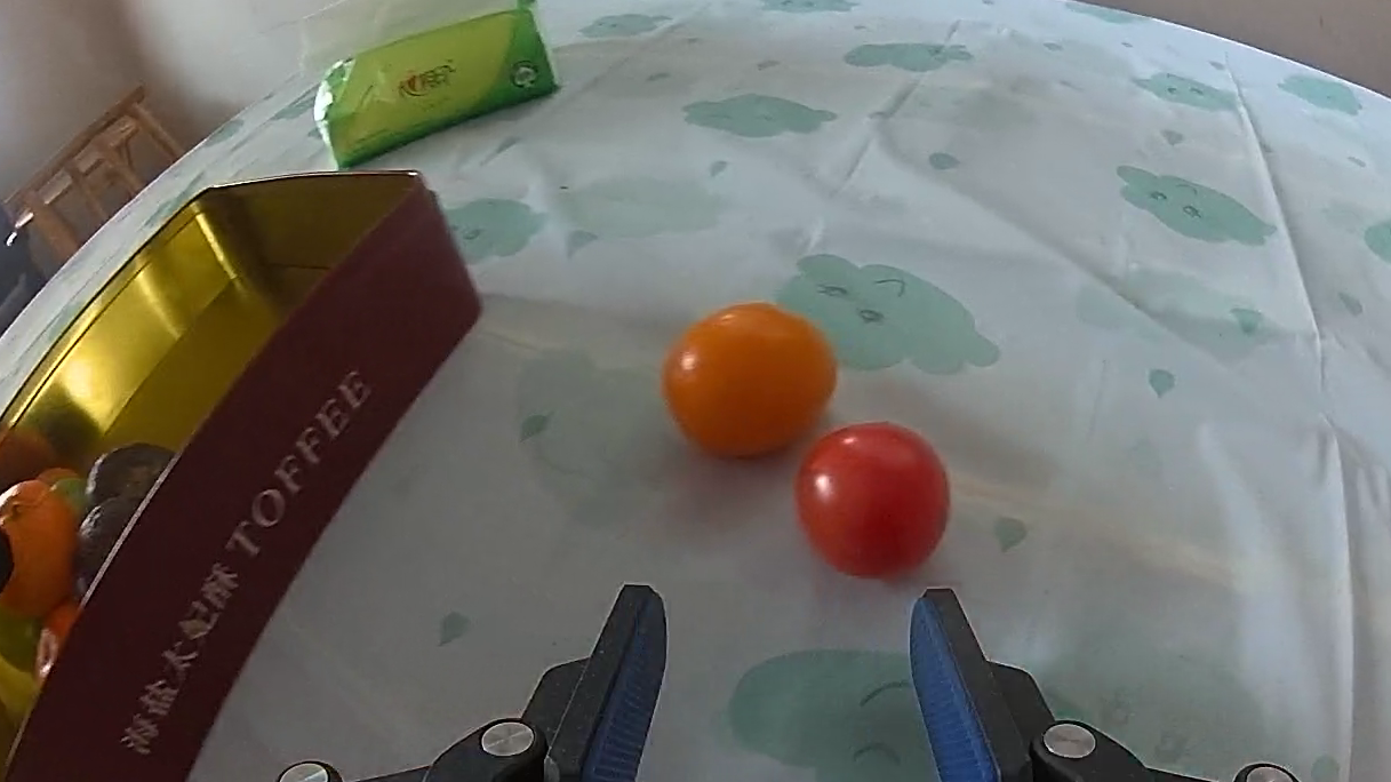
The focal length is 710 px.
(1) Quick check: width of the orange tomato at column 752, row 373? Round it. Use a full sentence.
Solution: The orange tomato at column 752, row 373 is approximately 4cm in width.
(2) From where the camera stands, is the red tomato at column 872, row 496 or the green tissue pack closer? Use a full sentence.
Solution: Of the red tomato at column 872, row 496 and the green tissue pack, the one in front from the camera's view is the red tomato.
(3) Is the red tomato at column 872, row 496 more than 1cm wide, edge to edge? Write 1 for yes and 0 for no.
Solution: 1
